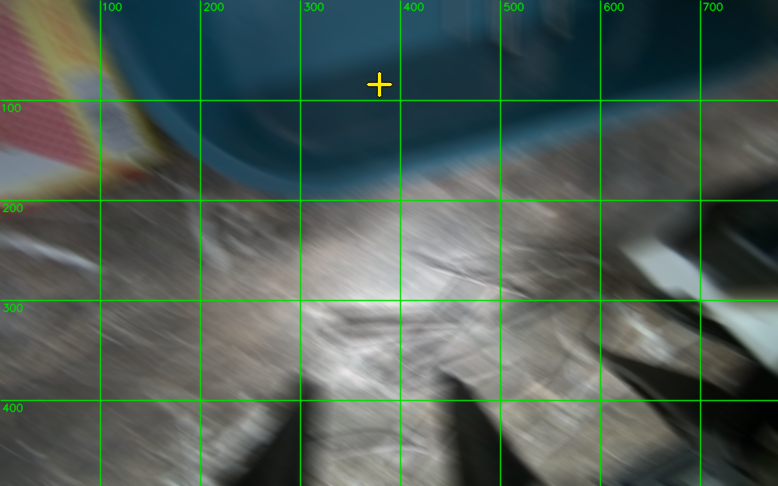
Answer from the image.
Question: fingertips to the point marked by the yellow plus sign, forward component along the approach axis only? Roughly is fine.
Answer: 9cm

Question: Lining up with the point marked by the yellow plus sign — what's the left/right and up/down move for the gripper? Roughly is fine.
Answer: 0cm left, then 9cm up

